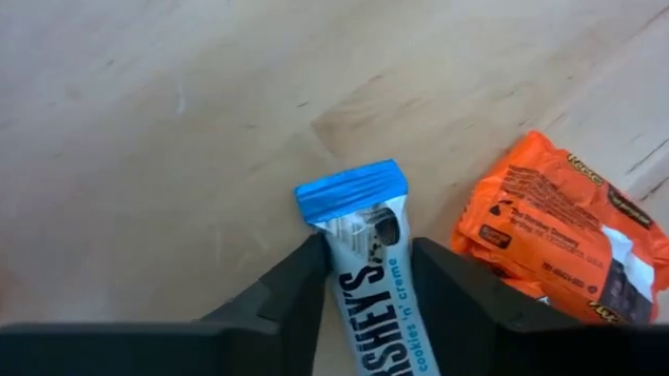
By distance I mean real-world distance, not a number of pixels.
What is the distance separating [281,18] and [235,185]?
0.053m

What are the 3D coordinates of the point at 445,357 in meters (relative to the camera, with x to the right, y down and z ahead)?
(0.026, 0.040, 0.080)

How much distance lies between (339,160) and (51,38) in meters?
0.088

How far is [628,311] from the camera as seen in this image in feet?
0.347

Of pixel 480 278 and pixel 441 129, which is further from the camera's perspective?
pixel 441 129

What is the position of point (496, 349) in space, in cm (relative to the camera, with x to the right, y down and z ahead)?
(2.8, 2.8, 5.8)

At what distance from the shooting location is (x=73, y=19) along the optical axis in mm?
95

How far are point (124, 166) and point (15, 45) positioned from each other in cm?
4.2

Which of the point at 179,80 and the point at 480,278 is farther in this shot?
the point at 179,80

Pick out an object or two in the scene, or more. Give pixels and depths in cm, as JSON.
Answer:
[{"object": "bar", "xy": [363, 262], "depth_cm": 9.9}]

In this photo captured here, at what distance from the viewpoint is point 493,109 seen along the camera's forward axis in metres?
0.116

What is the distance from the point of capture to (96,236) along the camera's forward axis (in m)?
0.099

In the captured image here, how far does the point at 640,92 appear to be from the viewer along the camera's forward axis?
125 millimetres

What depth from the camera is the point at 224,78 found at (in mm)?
102

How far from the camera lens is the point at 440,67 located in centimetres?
11.2

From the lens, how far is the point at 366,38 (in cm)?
10.8

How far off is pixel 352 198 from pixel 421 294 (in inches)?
1.30
